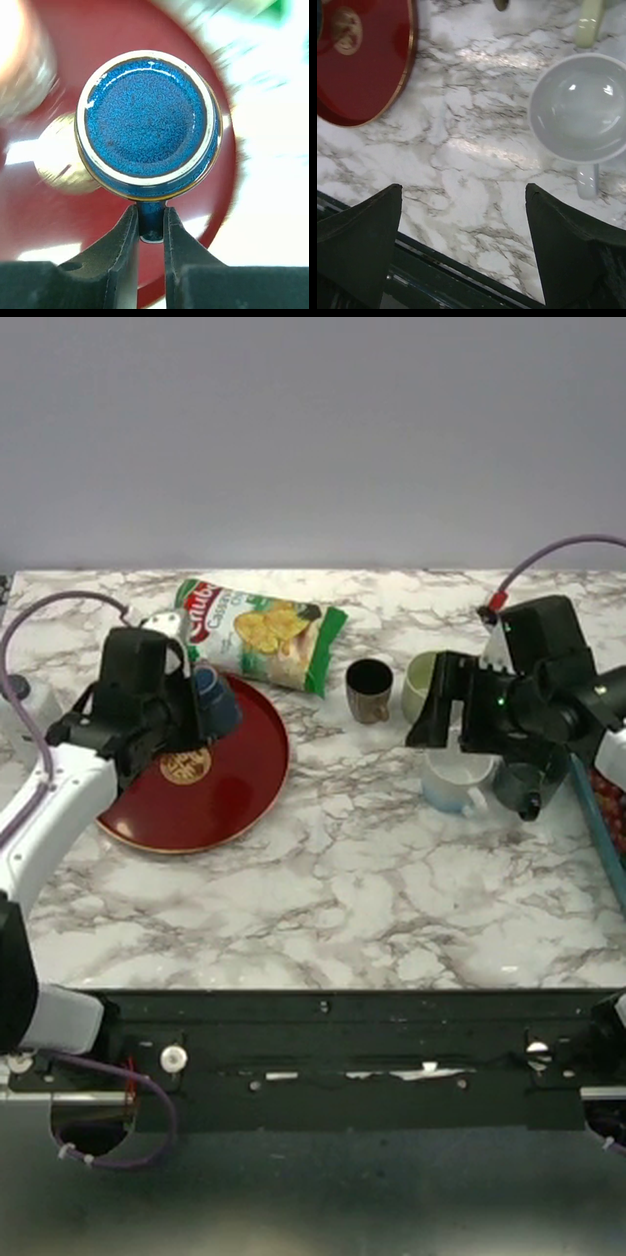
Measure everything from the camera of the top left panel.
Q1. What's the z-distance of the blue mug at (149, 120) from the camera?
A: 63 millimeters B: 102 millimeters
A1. B

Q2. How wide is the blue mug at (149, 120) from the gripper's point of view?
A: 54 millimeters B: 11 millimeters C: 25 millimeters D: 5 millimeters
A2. A

